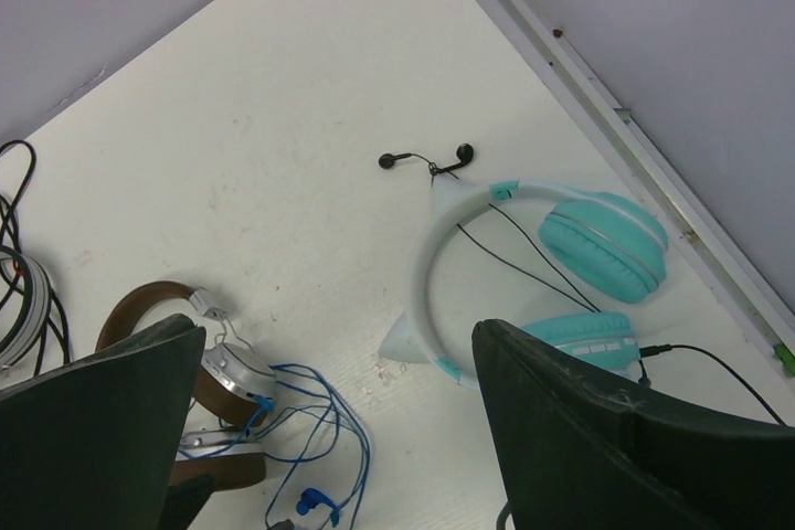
Does a push to the left in the image carry the brown headphones located at (235, 381) away from or toward the light teal over-ear headphones located at (600, 232)?
[A] toward
[B] away from
B
From the camera's angle, does the light teal over-ear headphones located at (600, 232) head right if it's pushed at the brown headphones located at (235, 381)?
[A] yes
[B] no
B
If the image is read out row by row starting from the top, is the light teal over-ear headphones located at (600, 232) reached before the brown headphones located at (235, 381)?
[A] no
[B] yes
B
